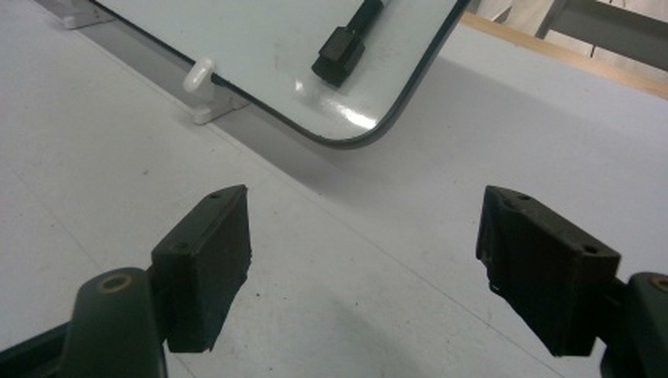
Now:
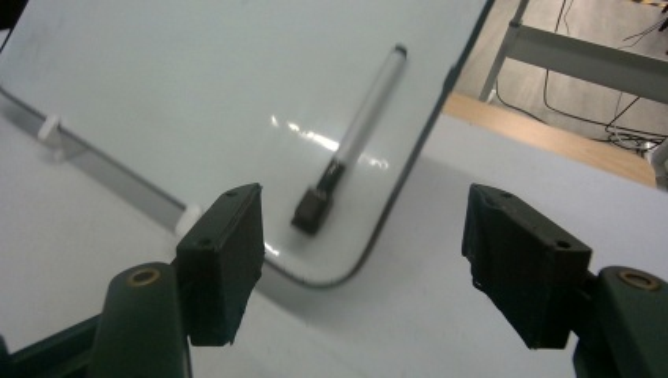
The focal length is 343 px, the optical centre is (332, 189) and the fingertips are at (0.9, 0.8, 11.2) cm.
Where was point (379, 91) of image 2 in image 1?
out of view
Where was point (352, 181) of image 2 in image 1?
[388, 28]
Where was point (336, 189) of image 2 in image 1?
[369, 35]
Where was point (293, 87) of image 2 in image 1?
out of view
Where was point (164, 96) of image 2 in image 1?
out of view
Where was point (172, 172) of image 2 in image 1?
[184, 28]
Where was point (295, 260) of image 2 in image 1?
[313, 114]
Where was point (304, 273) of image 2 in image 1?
[323, 130]
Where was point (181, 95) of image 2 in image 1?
out of view
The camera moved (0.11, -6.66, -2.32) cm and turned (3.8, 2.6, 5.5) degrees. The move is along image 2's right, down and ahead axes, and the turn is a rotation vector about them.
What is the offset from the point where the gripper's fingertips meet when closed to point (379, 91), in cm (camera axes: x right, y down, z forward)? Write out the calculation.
Match in image 1: out of view, so can't triangulate
Estimated depth ≈ 20.0 cm
Right of the camera = (x − centre x) × depth / focal length = (379 − 332) × 20.0 / 343 = 2.7 cm
Down from the camera = (y − centre y) × depth / focal length = (91 − 189) × 20.0 / 343 = -5.7 cm
Offset = (right, down, depth) − fingertips = (2.7, -5.7, 20.0) − (0.9, 0.8, 11.2) = (1.8, -6.5, 8.8) cm
Between the fingers? no
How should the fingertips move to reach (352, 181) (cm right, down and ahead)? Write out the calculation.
Match in image 1: (388, 28)
Lens distortion: small
Without the rotation = (388, 28) rotated by (-3.8, -2.6, -5.5) degrees = (357, 52)
Shift in y = 52 − 181 = -129 px
Pixels from centre = 52 − 189 = -137 px
Depth = (focal length × move down − pixels from centre × move ahead) / shift = (343 × (-6.66) − (-137) × (-2.32)) / (-129) = (-2284.38 − 317.84) / (-129) = -2602.22 / (-129) = 20.2 cm
Right of the camera = (x − centre x) × depth / focal length = (352 − 332) × 20.2 / 343 = 1.2 cm
Down from the camera = (y − centre y) × depth / focal length = (181 − 189) × 20.2 / 343 = -0.5 cm
Offset = (right, down, depth) − fingertips = (1.2, -0.5, 20.2) − (0.9, 0.8, 11.2) = (0.3, -1.3, 9.0) cm
Between the fingers? no
